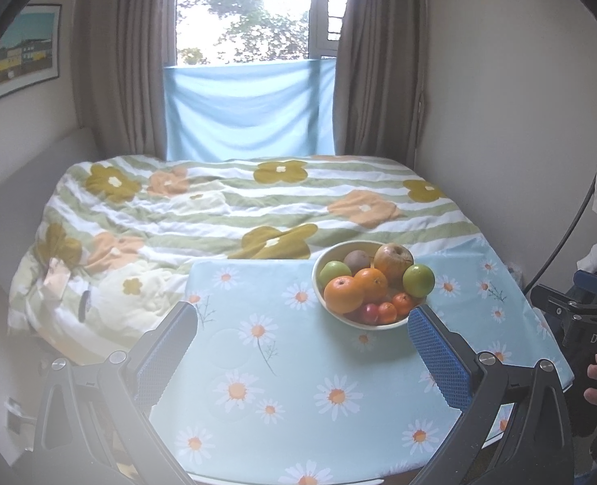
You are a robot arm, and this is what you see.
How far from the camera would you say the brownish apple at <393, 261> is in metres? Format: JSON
{"result_m": 0.39}
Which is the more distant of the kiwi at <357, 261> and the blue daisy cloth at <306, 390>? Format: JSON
{"result": "kiwi"}
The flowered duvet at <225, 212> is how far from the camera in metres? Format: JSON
{"result_m": 0.95}
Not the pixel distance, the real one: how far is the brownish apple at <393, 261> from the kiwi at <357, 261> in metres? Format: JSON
{"result_m": 0.07}
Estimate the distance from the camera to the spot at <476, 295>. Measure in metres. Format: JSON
{"result_m": 0.40}
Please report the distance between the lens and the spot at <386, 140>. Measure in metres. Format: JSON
{"result_m": 1.48}
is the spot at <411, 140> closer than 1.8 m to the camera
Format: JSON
{"result": true}
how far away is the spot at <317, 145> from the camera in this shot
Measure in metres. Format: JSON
{"result_m": 1.63}
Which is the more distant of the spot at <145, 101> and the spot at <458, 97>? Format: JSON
{"result": "spot at <145, 101>"}
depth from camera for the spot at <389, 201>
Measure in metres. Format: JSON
{"result_m": 1.01}
